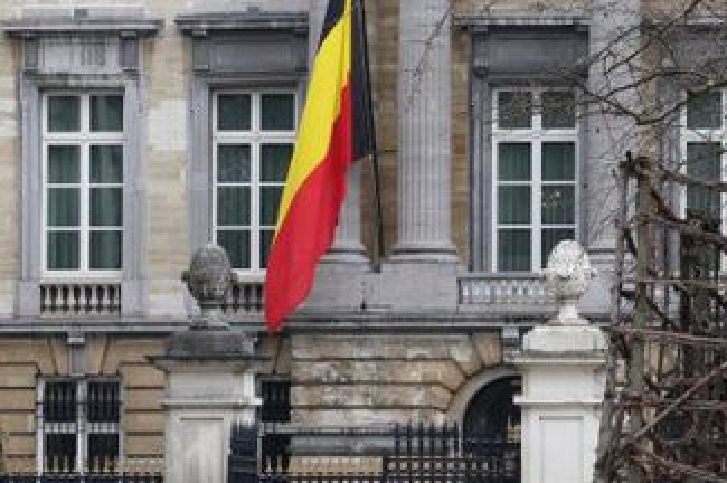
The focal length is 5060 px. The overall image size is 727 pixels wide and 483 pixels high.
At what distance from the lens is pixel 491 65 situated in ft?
225

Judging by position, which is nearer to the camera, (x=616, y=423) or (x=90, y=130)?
(x=616, y=423)

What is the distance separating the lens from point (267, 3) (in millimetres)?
69907

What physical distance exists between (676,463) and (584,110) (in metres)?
4.33

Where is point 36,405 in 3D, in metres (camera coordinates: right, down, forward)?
(-4.47, 2.25, 69.20)

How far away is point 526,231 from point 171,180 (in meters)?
5.04

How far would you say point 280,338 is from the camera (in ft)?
225

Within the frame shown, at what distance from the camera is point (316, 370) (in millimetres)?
68295

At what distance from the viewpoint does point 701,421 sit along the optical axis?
112ft

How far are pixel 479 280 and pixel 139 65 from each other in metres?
5.80

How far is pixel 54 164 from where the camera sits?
7036cm

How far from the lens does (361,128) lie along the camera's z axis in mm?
64397

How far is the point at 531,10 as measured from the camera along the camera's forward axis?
67.7 metres

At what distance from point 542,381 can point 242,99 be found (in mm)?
29315

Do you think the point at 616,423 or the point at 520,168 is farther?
the point at 520,168

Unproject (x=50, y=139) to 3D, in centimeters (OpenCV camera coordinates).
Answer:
(-435, -141, 7030)

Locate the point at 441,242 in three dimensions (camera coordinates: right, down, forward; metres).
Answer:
(1.06, 0.02, 68.26)

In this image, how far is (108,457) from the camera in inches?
2685

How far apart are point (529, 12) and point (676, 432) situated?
29467mm

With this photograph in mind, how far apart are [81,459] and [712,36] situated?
110ft

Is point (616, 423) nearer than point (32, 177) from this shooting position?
Yes
